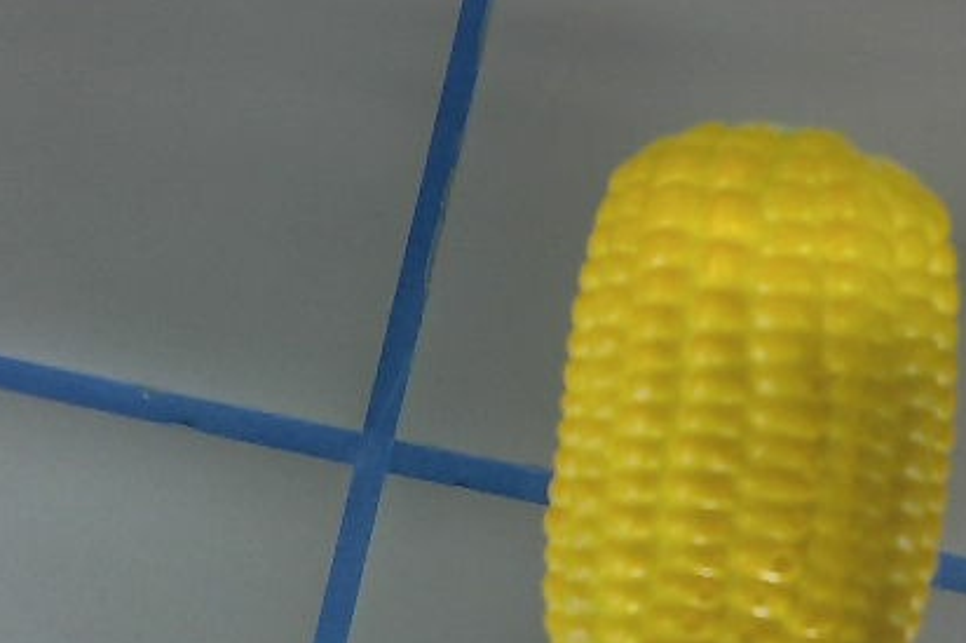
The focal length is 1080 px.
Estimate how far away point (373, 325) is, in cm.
32.5
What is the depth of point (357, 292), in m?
0.33
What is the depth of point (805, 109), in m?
0.32
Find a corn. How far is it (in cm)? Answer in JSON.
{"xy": [756, 432], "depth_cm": 13.1}
